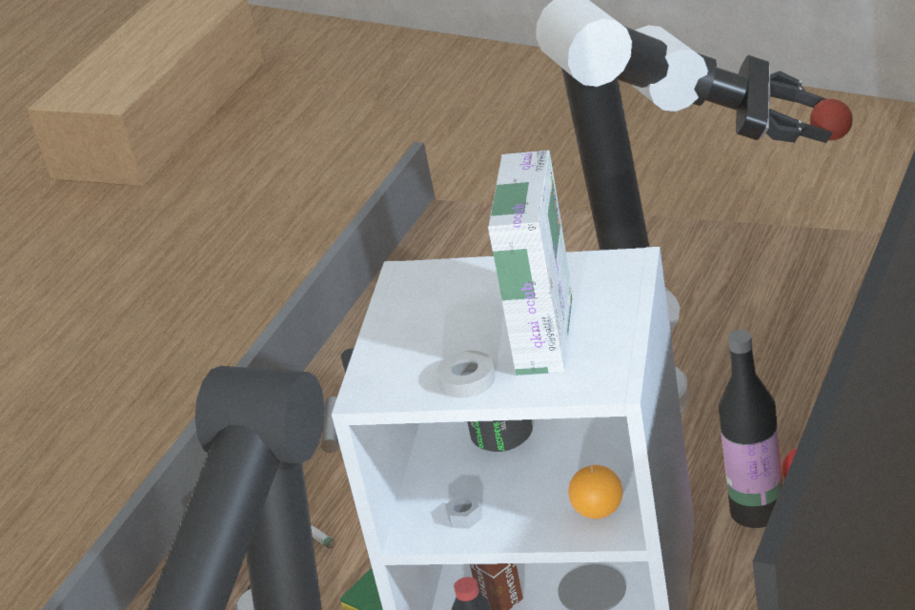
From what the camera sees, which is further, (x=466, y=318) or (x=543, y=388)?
(x=466, y=318)

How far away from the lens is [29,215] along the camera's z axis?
495.1 centimetres

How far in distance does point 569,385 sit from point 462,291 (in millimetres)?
258

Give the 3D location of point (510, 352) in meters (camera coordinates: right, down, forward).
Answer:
(0.063, 0.056, 2.125)

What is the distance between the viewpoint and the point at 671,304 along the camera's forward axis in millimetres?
2607

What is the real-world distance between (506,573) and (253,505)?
0.540 m

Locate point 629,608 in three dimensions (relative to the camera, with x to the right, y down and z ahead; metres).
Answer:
(0.227, 0.401, 2.367)

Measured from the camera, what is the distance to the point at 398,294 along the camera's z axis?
2268 millimetres

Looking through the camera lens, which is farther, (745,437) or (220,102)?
(220,102)

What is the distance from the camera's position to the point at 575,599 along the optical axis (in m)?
2.391

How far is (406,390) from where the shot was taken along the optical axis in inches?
82.56

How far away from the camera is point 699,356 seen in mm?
2822

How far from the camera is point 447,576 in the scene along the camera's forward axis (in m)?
2.478

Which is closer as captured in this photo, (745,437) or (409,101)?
(745,437)

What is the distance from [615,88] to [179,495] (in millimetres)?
885

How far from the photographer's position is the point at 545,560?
85.18 inches

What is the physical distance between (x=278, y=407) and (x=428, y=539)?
359 millimetres

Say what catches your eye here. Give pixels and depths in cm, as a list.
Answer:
- coaster (592, 588): 240.4 cm
- nut (466, 509): 224.0 cm
